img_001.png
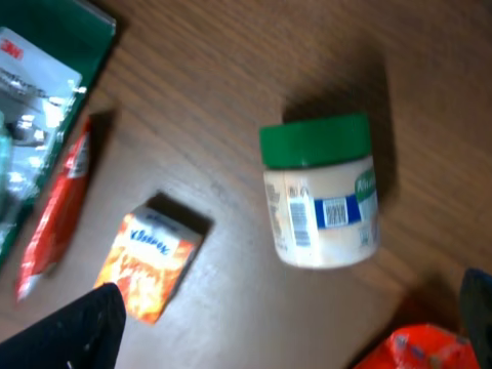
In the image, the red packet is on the left.
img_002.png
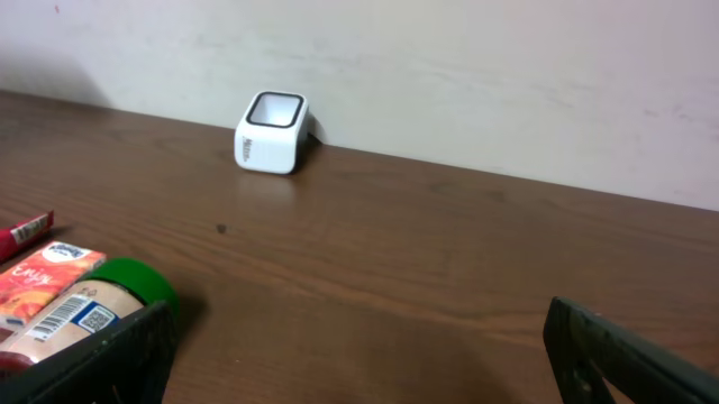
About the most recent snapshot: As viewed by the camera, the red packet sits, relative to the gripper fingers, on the left.
